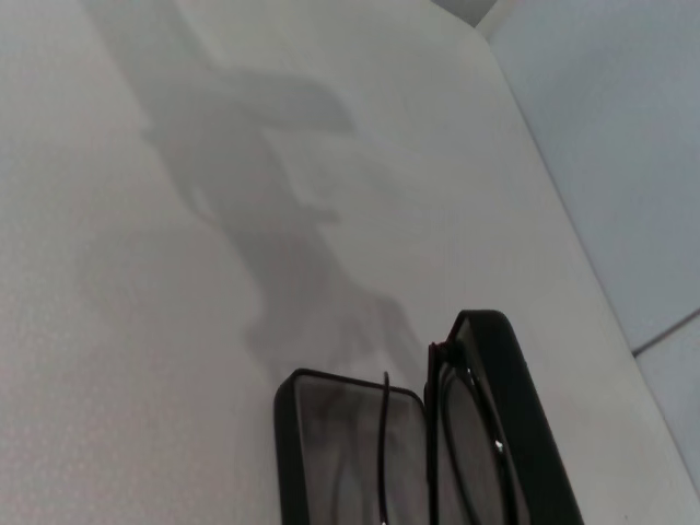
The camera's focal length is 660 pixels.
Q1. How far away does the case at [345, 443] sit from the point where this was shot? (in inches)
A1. 10.1 in.

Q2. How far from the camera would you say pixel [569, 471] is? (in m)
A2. 0.342 m.

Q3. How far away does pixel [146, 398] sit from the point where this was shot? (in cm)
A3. 22.6 cm.

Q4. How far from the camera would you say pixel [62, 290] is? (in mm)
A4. 231 mm.

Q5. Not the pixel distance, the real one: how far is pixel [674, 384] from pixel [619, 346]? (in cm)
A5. 4.1 cm.

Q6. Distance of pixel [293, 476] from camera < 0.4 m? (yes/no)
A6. Yes.

